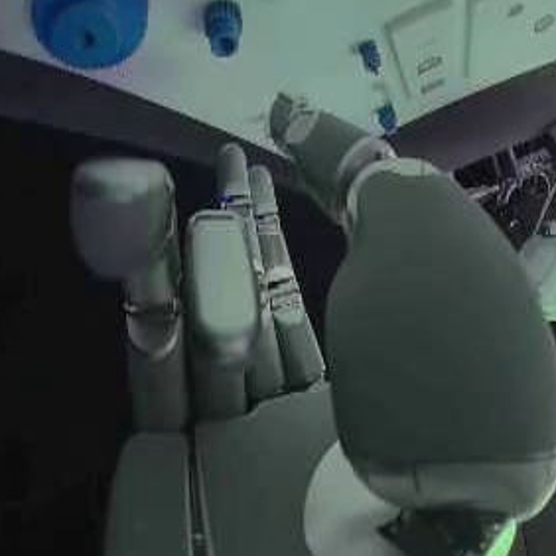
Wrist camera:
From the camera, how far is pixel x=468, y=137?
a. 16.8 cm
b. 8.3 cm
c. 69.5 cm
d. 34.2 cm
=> d. 34.2 cm
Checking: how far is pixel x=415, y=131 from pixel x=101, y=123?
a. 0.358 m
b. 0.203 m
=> a. 0.358 m
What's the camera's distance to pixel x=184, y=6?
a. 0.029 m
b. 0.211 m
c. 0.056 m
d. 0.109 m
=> d. 0.109 m
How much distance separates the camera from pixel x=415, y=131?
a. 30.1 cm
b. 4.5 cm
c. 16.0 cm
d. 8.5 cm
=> a. 30.1 cm
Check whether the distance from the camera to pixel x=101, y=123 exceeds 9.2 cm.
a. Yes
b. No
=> a. Yes
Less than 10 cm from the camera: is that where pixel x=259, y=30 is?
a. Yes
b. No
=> b. No
